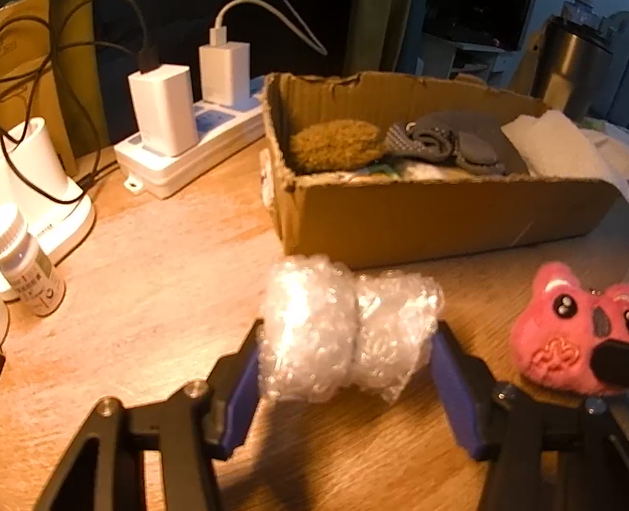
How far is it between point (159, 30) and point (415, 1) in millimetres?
709

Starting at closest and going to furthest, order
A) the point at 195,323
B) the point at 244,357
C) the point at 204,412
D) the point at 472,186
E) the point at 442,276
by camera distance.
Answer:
the point at 204,412, the point at 244,357, the point at 472,186, the point at 195,323, the point at 442,276

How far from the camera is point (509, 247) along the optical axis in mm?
188

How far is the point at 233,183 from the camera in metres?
0.222

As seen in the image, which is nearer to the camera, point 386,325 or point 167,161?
point 386,325

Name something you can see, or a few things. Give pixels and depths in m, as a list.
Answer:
- dark screen (481, 9): 1.099 m
- round wooden table (152, 275): 0.165 m

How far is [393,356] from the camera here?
0.340 ft

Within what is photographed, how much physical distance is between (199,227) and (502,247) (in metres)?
0.195

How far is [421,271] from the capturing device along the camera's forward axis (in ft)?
0.568

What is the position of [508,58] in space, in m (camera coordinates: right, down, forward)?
(0.990, -1.047, 1.217)

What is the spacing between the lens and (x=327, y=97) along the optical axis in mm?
205

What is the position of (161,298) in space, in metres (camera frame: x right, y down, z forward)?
(-0.082, 0.023, 0.156)

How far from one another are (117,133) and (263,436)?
418mm

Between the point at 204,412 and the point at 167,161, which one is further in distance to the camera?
the point at 167,161

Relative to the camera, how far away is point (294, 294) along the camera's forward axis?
0.106 meters

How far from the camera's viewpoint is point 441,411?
0.398 ft

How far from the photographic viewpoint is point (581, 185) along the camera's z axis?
5.25 inches

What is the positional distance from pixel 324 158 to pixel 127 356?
14.5cm
